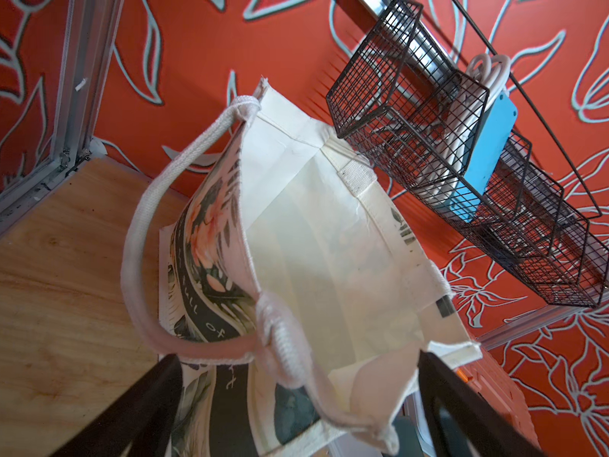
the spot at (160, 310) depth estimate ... 316mm.
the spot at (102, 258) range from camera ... 308mm.
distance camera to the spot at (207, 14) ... 310mm.
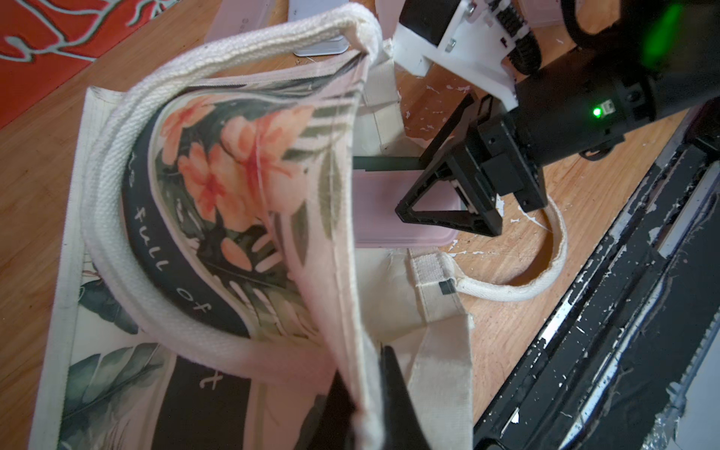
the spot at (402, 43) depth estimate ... 174mm.
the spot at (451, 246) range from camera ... 291mm.
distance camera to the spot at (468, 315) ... 216mm.
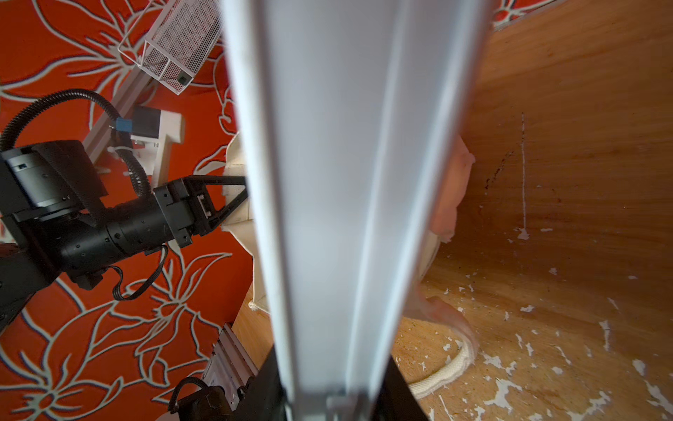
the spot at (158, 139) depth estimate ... 278mm.
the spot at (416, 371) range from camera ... 291mm.
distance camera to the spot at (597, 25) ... 319mm.
